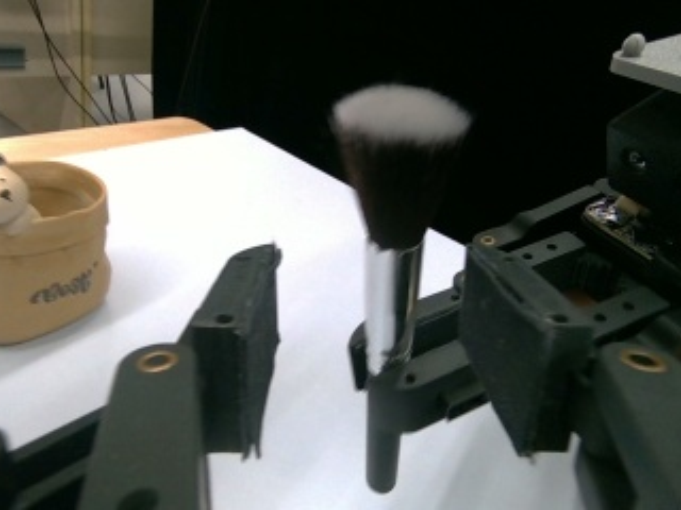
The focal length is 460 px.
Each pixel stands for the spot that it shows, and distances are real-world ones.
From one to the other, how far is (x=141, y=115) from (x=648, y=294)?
6.379ft

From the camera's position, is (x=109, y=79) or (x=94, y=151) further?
(x=109, y=79)

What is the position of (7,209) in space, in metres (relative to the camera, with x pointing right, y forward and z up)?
(-0.149, 0.201, 0.021)

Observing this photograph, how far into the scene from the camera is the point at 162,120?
0.61m

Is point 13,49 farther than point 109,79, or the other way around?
point 109,79

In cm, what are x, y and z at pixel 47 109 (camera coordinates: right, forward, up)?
(-101.7, 155.9, 50.7)

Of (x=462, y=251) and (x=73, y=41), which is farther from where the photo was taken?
(x=73, y=41)

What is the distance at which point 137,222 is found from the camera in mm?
374

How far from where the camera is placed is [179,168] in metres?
0.47

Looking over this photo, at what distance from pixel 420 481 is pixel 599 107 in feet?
2.92

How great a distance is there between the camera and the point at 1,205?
0.20 m

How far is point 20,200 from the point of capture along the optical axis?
204 millimetres

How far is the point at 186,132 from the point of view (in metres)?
0.60

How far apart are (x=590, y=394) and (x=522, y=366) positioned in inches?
0.43

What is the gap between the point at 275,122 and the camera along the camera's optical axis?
128.0 centimetres

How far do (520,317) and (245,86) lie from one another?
1343 millimetres

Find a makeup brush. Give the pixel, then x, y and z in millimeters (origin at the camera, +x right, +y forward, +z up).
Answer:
(399,243), at (13, 102, 3)

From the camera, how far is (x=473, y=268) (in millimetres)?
94
